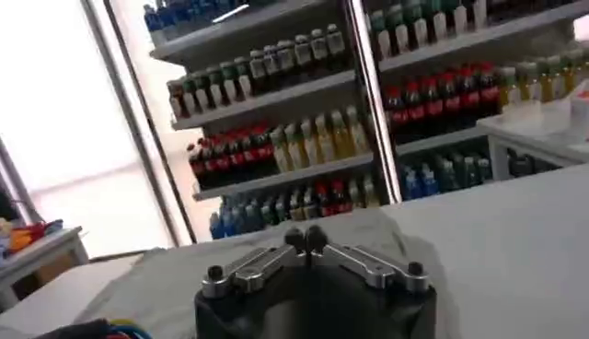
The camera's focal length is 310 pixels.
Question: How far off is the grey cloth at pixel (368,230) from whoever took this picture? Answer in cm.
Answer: 52.4

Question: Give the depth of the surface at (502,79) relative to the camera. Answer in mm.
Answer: 1191

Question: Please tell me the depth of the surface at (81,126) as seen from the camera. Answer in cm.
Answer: 223.9

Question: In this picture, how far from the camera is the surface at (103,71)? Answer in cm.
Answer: 208.1

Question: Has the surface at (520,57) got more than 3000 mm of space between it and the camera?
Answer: no

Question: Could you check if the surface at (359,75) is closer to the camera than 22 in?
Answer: no

